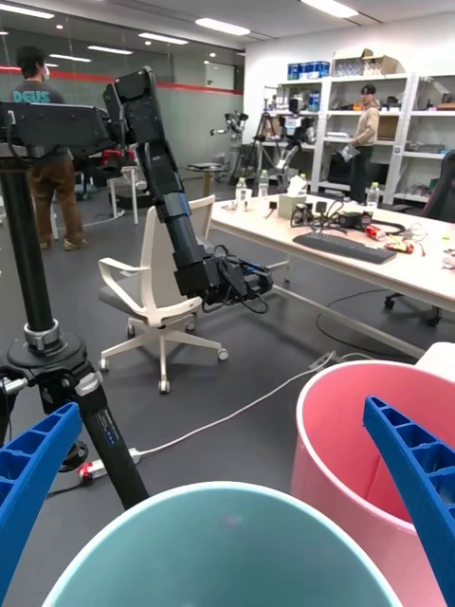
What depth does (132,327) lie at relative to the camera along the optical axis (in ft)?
7.662

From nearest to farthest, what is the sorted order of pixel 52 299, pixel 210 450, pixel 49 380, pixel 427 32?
pixel 49 380 → pixel 210 450 → pixel 52 299 → pixel 427 32

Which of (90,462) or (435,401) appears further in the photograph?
(90,462)

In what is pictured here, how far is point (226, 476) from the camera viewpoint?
145.0 cm

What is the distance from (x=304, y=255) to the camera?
1687 millimetres

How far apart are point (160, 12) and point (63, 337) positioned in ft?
22.900

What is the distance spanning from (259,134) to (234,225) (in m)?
4.972

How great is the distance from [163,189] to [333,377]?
0.907 ft

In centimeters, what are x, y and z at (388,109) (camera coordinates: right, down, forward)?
(261.8, -315.8, 594.4)

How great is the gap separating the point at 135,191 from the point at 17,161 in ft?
16.938

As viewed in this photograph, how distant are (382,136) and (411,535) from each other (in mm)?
7164

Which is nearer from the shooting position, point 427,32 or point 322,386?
point 322,386

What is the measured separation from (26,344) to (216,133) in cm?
734.2

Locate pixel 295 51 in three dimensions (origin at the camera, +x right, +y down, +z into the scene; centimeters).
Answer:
(126.9, -462.8, 672.3)

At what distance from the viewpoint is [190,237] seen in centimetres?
43.7

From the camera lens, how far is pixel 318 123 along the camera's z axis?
659.6 centimetres

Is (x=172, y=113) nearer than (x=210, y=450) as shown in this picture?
No

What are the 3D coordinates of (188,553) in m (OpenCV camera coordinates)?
(-0.022, 0.147, 0.218)

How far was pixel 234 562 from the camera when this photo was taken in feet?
0.730

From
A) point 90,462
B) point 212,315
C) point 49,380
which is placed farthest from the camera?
point 212,315

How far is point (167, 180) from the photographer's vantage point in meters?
0.428

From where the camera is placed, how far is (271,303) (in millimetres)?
2823

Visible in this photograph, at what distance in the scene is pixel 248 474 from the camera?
1.457 meters
